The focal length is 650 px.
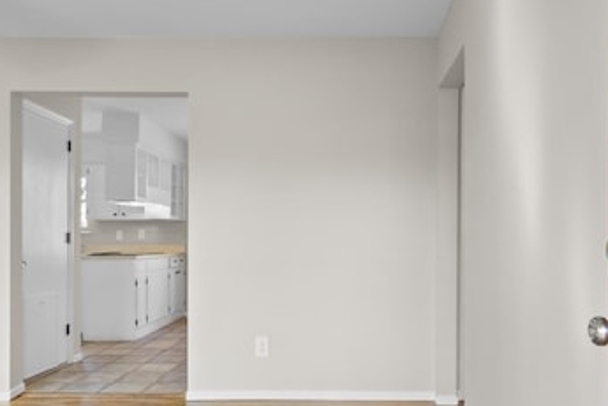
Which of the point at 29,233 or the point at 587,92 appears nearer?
the point at 587,92

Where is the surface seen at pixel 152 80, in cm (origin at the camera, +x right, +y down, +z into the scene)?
(-96, -78, 425)

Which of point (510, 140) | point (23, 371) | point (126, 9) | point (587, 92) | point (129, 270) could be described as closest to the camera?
point (587, 92)

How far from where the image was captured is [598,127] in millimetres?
1463

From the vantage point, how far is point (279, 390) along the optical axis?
409cm

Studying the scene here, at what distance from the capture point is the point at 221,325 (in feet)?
13.6

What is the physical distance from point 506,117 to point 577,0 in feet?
2.41

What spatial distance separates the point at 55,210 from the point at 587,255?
175 inches

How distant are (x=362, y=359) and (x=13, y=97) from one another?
280 cm

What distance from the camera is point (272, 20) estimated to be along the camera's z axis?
388cm

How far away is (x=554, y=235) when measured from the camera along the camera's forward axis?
70.0 inches

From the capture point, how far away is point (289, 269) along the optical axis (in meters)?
4.14

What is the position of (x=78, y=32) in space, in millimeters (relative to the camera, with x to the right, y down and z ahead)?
(-1401, -1057, 4180)

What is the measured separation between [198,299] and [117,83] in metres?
1.48

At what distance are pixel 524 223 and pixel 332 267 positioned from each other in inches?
84.6

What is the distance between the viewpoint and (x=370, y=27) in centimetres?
398

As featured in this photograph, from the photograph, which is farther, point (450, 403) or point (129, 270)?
point (129, 270)

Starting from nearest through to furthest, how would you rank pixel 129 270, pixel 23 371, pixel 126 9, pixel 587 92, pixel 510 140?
pixel 587 92, pixel 510 140, pixel 126 9, pixel 23 371, pixel 129 270

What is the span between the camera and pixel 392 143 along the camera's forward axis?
4156mm

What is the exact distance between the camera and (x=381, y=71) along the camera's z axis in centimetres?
419

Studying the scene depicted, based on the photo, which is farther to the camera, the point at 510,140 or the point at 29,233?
the point at 29,233

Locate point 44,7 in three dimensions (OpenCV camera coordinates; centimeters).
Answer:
(-144, -108, 375)

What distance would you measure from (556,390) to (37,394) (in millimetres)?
3600
